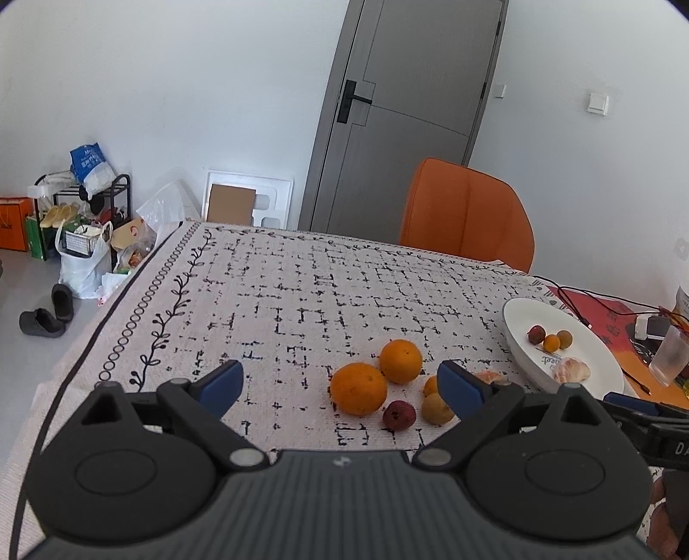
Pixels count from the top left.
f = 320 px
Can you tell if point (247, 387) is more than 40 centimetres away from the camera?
No.

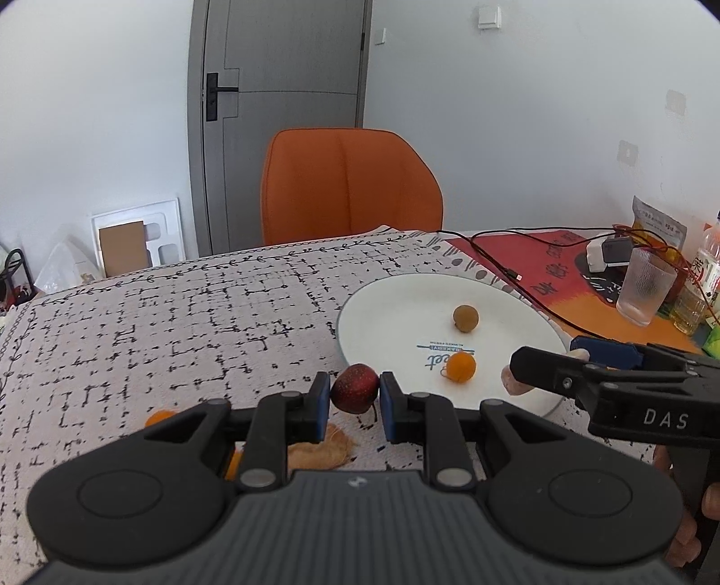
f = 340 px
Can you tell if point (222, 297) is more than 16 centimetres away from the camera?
Yes.

